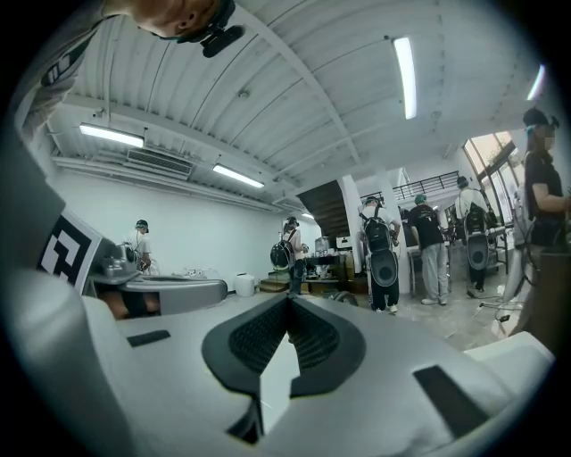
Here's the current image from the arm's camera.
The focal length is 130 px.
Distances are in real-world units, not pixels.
point-to-point distance pixel 166,189–pixel 240,246	2.29 m
more distant of pixel 252,239 / pixel 345,186	pixel 252,239
closest between pixel 270,137 and pixel 166,189	pixel 270,137
